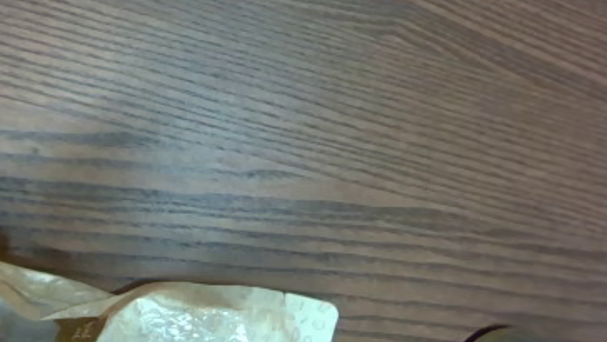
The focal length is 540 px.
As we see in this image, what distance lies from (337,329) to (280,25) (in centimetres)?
15.1

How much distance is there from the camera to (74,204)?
23.2cm

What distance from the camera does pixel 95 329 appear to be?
204 millimetres

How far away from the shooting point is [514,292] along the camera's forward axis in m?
0.31

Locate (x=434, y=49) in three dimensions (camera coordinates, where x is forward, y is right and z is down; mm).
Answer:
(294, 65, -62)

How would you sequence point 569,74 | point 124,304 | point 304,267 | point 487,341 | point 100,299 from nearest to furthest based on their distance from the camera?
1. point 124,304
2. point 100,299
3. point 304,267
4. point 487,341
5. point 569,74

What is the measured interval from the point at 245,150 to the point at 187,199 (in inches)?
1.43

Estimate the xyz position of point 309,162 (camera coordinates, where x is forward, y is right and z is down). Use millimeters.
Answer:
(269, 2, -4)

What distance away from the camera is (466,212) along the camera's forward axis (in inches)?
11.70

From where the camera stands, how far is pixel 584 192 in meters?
0.32

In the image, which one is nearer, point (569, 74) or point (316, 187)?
point (316, 187)

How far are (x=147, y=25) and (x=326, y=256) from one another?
140 millimetres

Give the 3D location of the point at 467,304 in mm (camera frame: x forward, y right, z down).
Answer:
(296, 83, 69)

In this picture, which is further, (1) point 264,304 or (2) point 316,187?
(2) point 316,187

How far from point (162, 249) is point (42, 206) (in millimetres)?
58

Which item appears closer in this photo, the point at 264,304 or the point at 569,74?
the point at 264,304

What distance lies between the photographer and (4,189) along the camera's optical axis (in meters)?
0.22

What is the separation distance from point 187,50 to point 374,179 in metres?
0.11

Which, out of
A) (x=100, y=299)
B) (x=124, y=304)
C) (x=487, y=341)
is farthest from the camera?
(x=487, y=341)

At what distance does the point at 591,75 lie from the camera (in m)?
0.32

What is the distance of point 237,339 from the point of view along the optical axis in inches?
8.82

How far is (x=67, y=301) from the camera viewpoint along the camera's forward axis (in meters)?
0.23

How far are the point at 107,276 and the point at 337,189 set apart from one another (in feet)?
0.39
